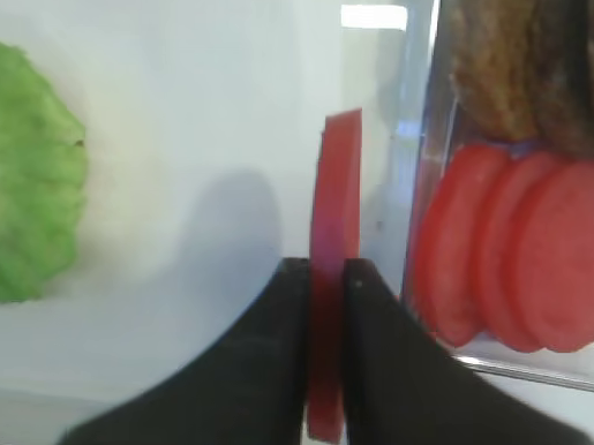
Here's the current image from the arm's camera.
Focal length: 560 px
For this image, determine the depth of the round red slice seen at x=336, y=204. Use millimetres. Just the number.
116
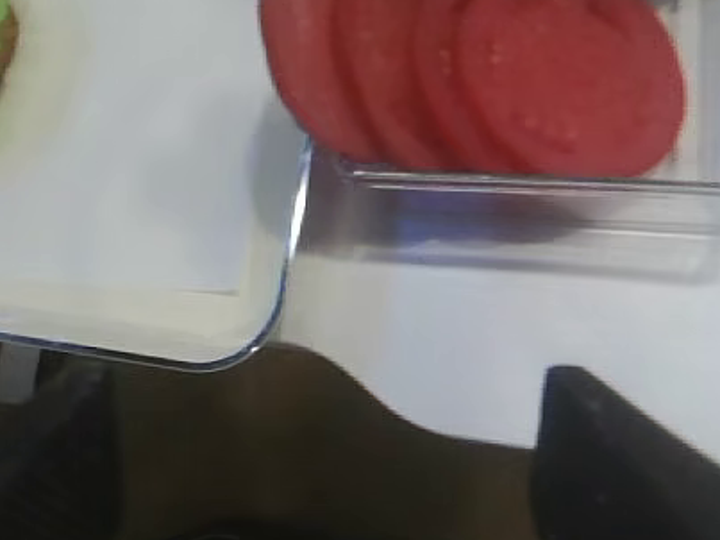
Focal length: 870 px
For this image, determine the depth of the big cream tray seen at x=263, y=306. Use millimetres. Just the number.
315
